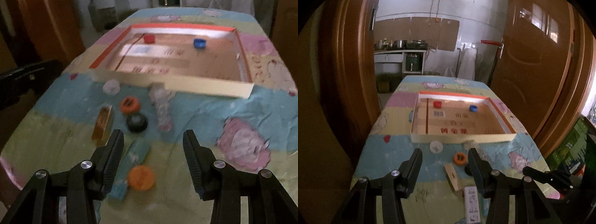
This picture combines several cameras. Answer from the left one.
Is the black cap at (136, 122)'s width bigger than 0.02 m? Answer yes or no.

yes

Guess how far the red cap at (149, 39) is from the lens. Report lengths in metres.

0.396 m or so.

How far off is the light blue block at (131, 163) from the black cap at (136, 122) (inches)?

It's about 2.4 in.

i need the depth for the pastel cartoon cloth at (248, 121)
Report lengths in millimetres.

200 mm or so.

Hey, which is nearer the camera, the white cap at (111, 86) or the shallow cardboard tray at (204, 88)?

Closer: the shallow cardboard tray

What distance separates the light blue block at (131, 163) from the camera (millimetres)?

173 mm.

